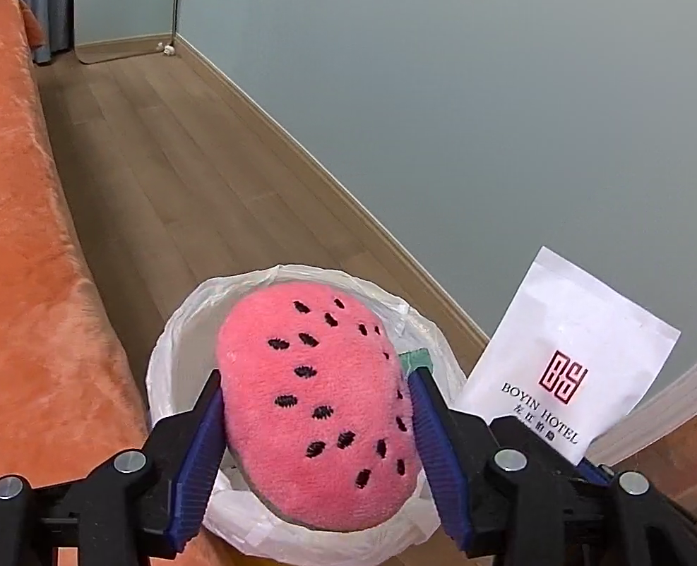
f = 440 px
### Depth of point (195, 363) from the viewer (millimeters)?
The distance between the lens and point (195, 363) is 334 mm.

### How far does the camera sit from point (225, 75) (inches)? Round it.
Relative to the camera, point (225, 75) sits at a depth of 60 in.

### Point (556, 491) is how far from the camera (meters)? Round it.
The estimated depth of point (556, 491) from the camera is 0.07 m.

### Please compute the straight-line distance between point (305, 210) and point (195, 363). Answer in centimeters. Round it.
Measured point to point, point (305, 210) and point (195, 363) are 96 cm apart.

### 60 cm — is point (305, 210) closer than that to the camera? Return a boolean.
False

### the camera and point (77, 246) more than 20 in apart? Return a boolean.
False

